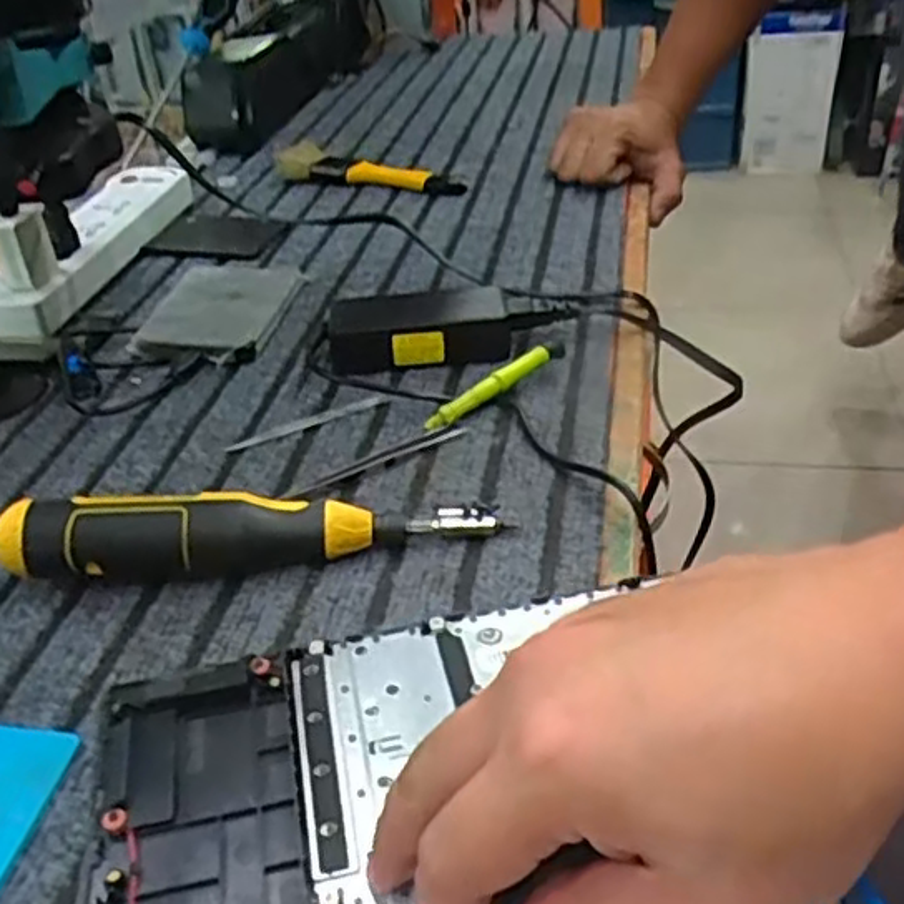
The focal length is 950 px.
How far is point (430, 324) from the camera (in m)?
0.570
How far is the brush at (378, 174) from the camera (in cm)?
84.5
